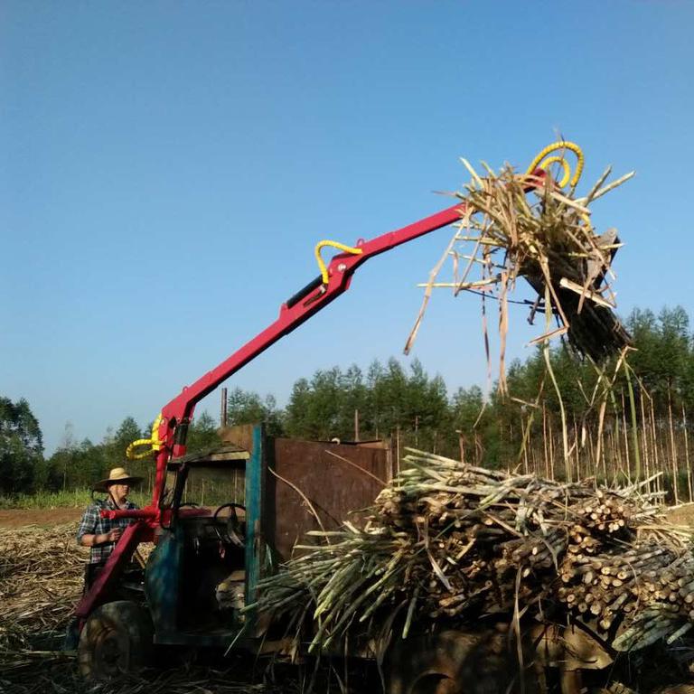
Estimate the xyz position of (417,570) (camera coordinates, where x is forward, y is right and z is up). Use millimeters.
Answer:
(4266, 407, -1283)

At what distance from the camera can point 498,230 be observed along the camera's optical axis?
4258 mm

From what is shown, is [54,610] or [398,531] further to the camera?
[54,610]

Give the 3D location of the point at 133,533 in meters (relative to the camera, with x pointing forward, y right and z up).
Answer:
(6.36, -1.83, -1.60)

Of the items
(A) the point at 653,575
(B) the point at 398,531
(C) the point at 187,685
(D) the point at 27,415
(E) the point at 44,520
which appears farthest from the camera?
(D) the point at 27,415

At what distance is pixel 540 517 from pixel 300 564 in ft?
5.81

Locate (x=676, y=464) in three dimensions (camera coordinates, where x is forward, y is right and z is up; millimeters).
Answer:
(21219, 9400, -3340)

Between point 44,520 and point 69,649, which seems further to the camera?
point 44,520

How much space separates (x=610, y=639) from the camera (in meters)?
3.96

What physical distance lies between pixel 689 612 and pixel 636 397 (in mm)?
21272

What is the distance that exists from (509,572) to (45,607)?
260 inches

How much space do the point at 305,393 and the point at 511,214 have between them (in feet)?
84.2

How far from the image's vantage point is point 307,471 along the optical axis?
18.3ft

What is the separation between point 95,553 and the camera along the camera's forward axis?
6.93 metres

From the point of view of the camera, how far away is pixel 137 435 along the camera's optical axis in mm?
37625

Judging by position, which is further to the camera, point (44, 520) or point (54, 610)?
point (44, 520)

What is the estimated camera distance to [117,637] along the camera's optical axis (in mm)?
5941

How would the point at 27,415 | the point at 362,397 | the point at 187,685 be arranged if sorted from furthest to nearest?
1. the point at 27,415
2. the point at 362,397
3. the point at 187,685

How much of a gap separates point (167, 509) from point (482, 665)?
2.86 metres

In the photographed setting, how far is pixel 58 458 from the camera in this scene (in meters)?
40.1

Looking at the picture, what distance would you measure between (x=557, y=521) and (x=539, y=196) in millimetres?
1849

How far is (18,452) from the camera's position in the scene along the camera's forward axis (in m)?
36.5

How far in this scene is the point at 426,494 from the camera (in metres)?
4.34
